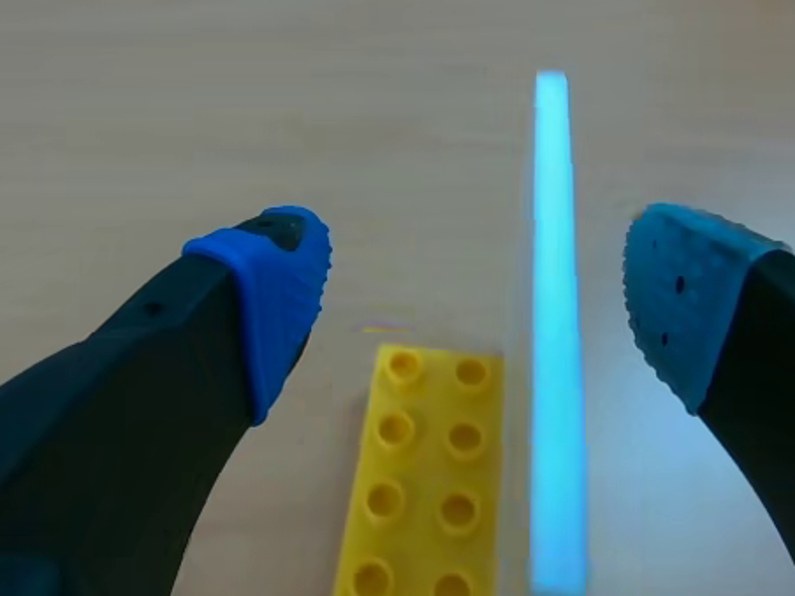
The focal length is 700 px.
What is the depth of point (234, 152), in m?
0.243
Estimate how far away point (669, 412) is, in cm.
18.4
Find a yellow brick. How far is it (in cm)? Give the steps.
Position in the image: (419, 542)
Edges: (355, 478), (497, 488)
Size in pixels = √((497 - 355)² + (488 - 478)²) = 142 px
Physical size ≈ 3.1 cm
Distance from the camera = focal length × physical size / size in pixels = 700 × 3.1 / 142 = 15.3 cm
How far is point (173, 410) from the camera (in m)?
0.090
